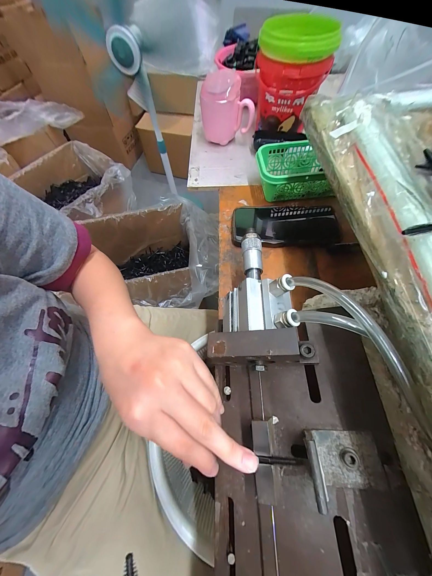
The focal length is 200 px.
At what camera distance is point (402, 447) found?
0.162 m

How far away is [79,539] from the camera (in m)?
0.266

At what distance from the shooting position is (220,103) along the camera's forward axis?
37.4 cm

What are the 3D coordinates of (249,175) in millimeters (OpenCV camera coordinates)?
(66, -223, 396)

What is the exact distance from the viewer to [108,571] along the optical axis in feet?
0.871

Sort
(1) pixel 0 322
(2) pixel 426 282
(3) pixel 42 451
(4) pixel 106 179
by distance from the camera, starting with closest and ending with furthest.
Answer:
(2) pixel 426 282 < (1) pixel 0 322 < (3) pixel 42 451 < (4) pixel 106 179

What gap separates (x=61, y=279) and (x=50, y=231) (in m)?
0.057

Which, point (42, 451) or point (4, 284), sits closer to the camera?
point (4, 284)

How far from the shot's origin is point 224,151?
43.9cm

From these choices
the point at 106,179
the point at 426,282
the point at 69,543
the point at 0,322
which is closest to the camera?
the point at 426,282

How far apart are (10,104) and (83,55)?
1.616ft

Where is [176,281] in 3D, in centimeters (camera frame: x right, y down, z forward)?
(-12.7, -2.1, 63.8)

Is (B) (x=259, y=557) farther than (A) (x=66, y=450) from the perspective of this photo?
No

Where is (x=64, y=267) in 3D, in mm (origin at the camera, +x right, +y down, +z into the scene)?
(-176, -24, 233)

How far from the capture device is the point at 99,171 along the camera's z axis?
3.425ft

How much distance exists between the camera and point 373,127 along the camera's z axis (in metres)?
0.193

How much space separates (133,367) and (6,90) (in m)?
2.479

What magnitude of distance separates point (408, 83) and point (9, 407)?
22.76 inches

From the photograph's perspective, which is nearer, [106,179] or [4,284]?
[4,284]

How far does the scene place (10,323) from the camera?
184 millimetres

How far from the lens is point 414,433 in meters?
0.162

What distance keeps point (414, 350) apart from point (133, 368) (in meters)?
0.184

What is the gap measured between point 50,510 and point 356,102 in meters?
0.623
